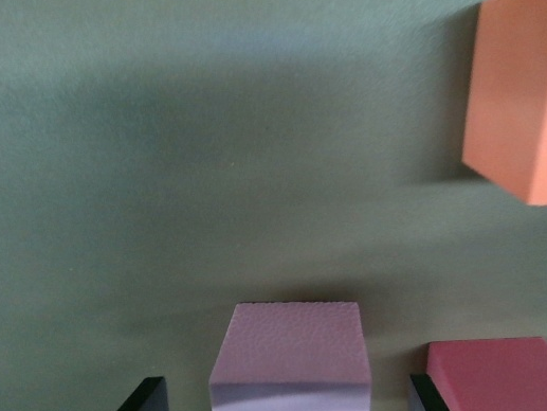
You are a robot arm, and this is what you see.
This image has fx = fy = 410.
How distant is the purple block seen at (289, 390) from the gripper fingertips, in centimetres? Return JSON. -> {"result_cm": 2.3}
